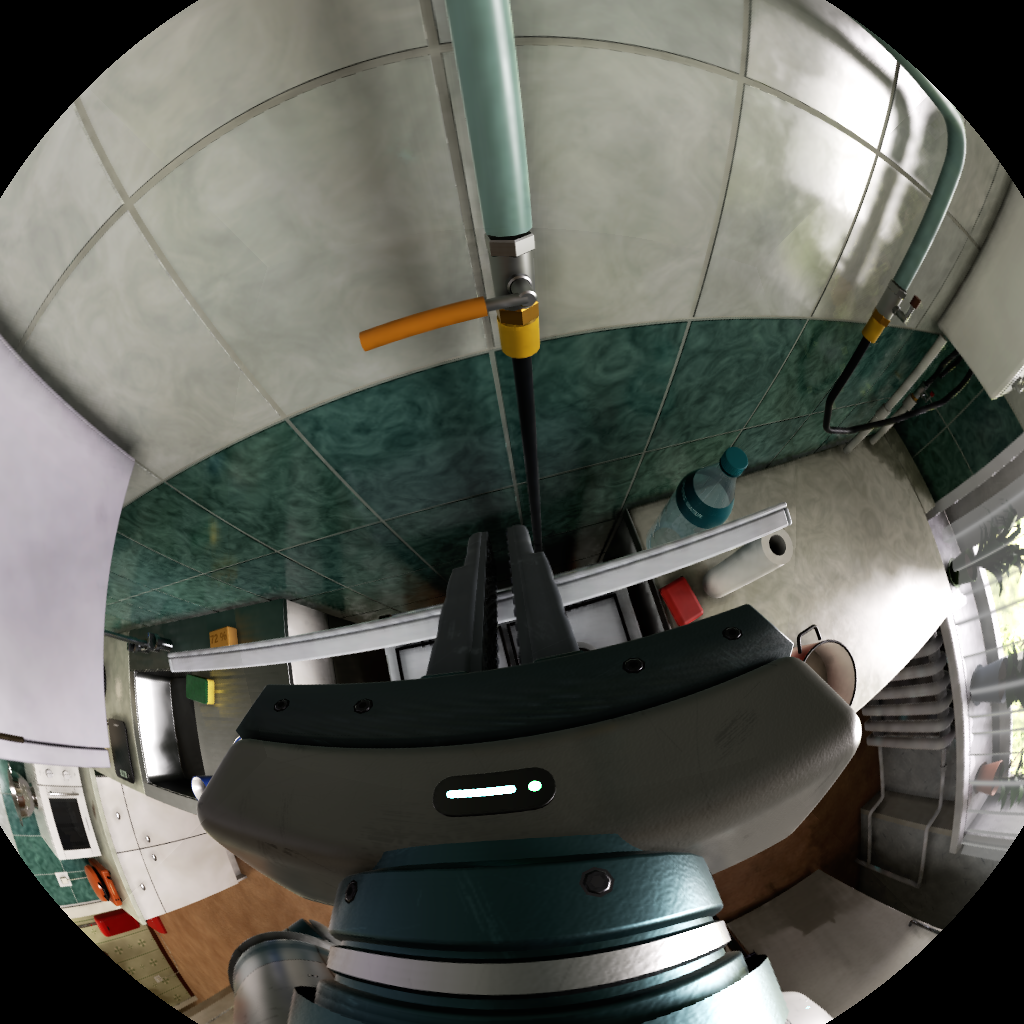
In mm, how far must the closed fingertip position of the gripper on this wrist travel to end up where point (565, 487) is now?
392

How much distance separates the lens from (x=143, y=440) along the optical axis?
0.773ft

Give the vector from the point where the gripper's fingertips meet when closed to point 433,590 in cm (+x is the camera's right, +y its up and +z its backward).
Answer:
(-20.2, -18.7, -72.1)

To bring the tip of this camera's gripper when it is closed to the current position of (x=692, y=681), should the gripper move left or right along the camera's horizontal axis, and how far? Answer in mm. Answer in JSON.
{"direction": "right", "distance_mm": 40}

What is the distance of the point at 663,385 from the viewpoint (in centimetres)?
39.9

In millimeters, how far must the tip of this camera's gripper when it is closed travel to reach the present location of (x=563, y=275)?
219

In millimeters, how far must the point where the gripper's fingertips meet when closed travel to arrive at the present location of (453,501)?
341

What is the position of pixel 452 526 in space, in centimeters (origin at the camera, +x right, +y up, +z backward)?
(-10.1, -2.5, -60.9)

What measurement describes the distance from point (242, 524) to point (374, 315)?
0.386 meters

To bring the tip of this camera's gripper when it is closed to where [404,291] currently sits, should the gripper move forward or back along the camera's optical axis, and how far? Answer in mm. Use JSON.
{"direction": "forward", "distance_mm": 21}

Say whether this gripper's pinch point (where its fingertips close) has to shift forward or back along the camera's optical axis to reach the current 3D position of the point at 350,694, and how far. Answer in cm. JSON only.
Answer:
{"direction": "back", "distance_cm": 13.6}

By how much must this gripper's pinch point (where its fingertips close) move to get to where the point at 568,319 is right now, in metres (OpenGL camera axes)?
(0.056, 0.192, -0.081)

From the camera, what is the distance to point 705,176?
0.538 ft

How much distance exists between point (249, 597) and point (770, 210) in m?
1.095

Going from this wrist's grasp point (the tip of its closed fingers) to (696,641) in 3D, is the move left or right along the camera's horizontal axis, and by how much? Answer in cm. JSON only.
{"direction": "right", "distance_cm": 4.6}

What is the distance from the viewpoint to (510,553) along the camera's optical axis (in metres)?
0.166

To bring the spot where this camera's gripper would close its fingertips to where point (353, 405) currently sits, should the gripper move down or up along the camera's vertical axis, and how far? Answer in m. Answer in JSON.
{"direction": "up", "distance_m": 0.123}

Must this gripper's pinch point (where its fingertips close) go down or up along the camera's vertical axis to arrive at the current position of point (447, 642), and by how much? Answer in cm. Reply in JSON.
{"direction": "down", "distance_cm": 1.9}

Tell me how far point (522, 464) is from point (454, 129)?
15.80 inches

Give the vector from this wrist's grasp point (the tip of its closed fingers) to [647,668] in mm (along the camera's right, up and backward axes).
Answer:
(33, -11, 143)
